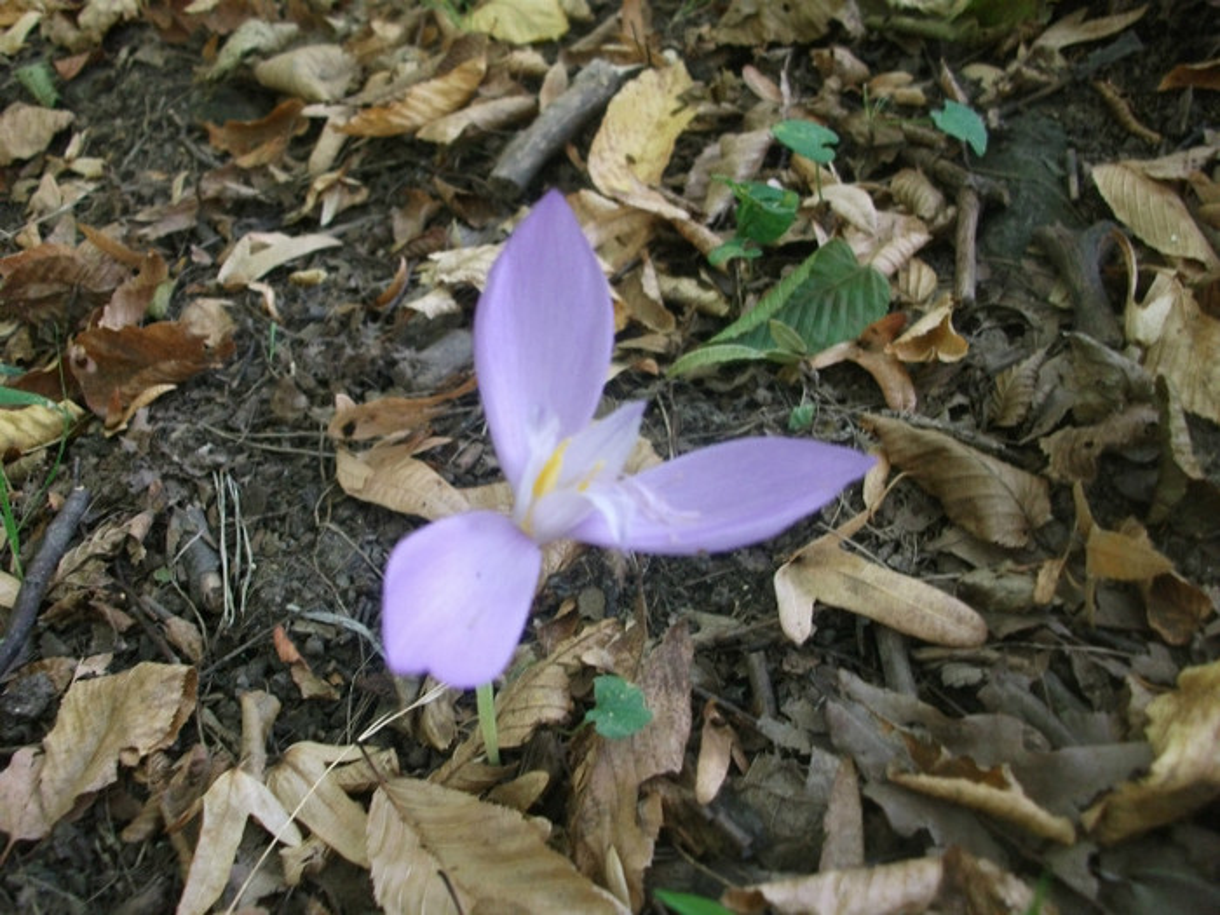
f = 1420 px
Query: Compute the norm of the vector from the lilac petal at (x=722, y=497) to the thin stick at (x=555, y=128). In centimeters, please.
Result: 19
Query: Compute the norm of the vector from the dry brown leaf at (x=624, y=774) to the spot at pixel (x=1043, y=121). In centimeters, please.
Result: 22
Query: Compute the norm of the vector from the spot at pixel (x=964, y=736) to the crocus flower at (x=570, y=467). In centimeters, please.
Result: 9
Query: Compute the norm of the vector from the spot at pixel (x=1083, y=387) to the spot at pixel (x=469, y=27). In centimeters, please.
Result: 24
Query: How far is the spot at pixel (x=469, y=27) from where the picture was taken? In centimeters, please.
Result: 45
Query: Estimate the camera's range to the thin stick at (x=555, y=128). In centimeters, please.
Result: 40
